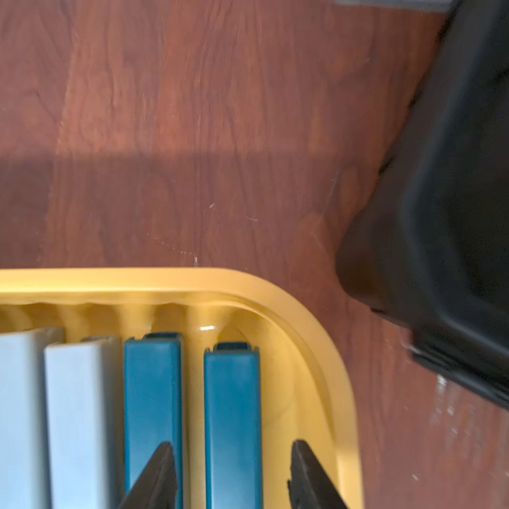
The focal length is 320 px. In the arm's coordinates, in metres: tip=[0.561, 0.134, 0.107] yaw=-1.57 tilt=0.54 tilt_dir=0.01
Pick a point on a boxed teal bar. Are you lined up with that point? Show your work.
Boxed teal bar: pixel (233, 362)
Where the gripper would land: (240, 406)
Gap right in the picture ≈ -0.004 m
Gap up in the picture ≈ 0.019 m
Picture right, in the arm's axes = (cos(yaw), sin(yaw)) = (cos(-1.57), sin(-1.57)) = (0.001, -1.000)
Picture up, in the arm's axes = (-sin(yaw), cos(yaw)) = (1.000, 0.001)
Move = gap right * picture right + gap up * picture up = -0.004 * (0.001, -1.000) + 0.019 * (1.000, 0.001) = (0.019, 0.004) m
Goal = tip + move = (0.561, 0.134) + (0.019, 0.004) = (0.580, 0.138) m
Length of the move = sqrt(0.019^2 + 0.004^2) = 0.019 m
Lined up (within 0.02 m)? 0.019 < 0.02, so yes
